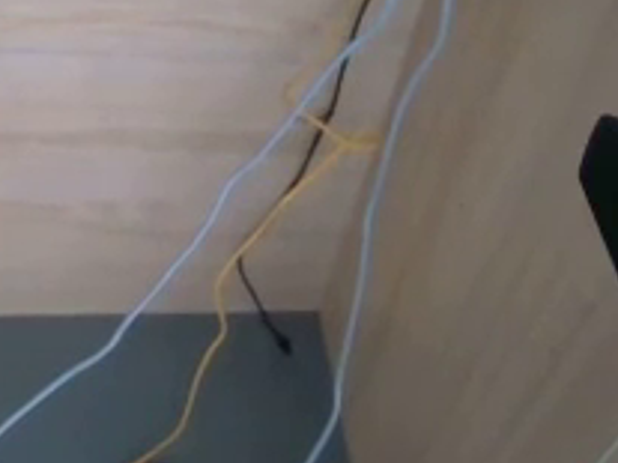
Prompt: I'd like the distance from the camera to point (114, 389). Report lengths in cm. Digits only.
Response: 118.4

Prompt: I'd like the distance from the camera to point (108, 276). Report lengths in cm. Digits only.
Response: 119.3

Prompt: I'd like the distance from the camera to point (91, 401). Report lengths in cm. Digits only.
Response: 116.8

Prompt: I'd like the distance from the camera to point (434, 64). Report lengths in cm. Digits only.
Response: 94.5

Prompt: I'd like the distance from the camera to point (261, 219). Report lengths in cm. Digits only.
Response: 115.8

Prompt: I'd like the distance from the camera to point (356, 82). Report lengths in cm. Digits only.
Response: 100.8

